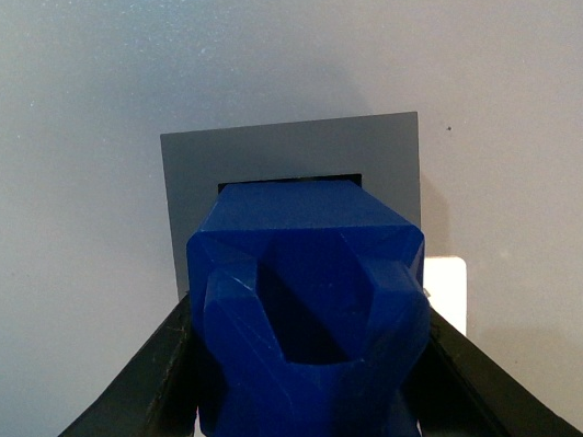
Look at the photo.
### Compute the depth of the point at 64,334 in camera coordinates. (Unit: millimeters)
Around 254 millimeters.

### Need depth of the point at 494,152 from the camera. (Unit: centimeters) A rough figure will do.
Around 23 centimeters.

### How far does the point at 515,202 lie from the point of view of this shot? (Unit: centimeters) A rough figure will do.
Around 23 centimeters.

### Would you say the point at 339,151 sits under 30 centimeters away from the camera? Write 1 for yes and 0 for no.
1

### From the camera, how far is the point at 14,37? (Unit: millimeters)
Around 231 millimeters.

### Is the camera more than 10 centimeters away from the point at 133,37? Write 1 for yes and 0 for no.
1

